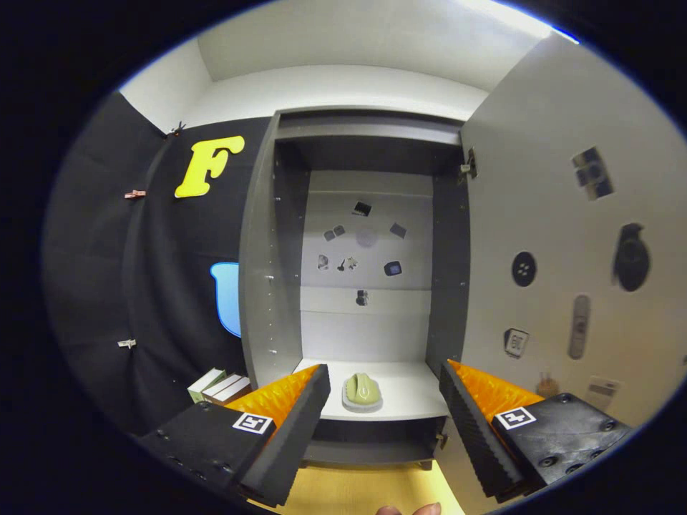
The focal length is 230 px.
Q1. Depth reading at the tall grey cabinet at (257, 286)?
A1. Measured from the camera, the tall grey cabinet at (257, 286) is 35.8 centimetres away.

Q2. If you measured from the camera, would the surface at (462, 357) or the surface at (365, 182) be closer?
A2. When the surface at (462, 357) and the surface at (365, 182) are compared by distance to the camera, the closer is the surface at (462, 357).

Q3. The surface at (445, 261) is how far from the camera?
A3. The range from the camera to the surface at (445, 261) is 47.6 centimetres.

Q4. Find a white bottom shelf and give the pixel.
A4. (414, 397)

